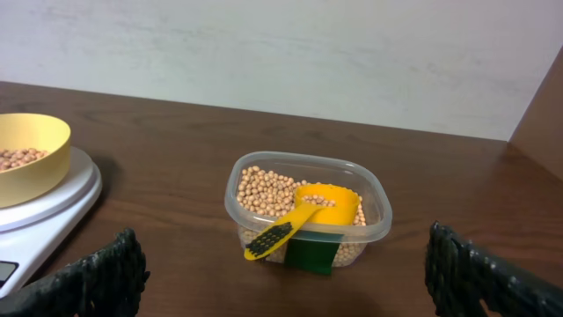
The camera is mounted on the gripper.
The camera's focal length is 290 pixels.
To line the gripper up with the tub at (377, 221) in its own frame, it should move 9.4 cm to the right and 9.9 cm down.
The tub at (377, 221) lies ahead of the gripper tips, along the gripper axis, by 15.2 cm.
